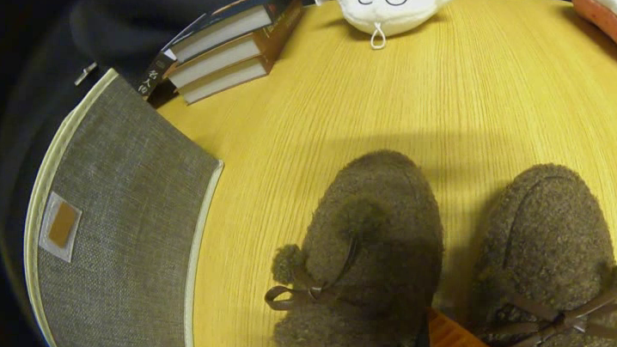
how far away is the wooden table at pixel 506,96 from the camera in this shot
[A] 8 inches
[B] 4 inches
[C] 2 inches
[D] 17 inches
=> [A]
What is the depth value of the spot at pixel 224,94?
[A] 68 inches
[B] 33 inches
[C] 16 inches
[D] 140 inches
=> [C]
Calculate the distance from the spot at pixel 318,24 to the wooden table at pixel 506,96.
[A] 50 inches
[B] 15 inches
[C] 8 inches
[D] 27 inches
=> [B]
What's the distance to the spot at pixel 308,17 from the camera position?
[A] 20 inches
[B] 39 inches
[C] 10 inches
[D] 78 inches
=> [A]
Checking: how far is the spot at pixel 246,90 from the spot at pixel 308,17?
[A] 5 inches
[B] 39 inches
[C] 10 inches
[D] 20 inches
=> [C]
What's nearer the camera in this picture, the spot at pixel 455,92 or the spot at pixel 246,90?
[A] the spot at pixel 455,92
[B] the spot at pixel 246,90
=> [A]
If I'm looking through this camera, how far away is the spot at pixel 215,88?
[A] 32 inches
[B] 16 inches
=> [B]
